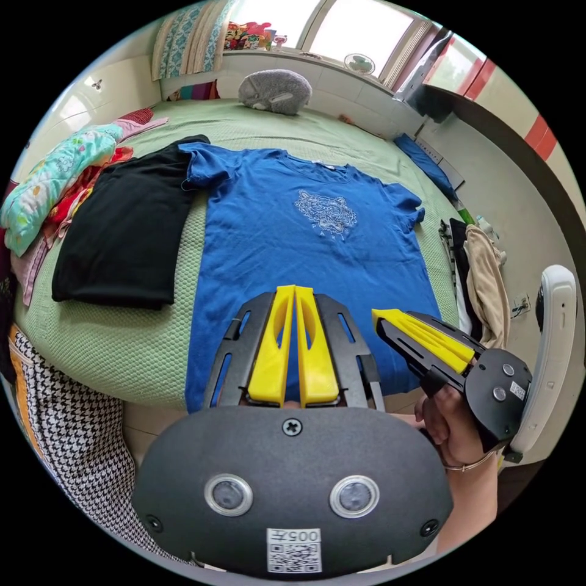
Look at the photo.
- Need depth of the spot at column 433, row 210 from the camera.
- 57.8 cm.
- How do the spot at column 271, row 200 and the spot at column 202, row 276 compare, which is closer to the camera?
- The spot at column 202, row 276.
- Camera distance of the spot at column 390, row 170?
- 62.9 cm.
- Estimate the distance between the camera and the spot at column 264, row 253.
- 29.9 cm.
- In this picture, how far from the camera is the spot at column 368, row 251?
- 36.3 cm.
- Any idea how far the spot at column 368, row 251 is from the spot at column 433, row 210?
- 58.6 cm.
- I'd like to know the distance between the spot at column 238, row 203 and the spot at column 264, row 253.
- 13.4 cm.
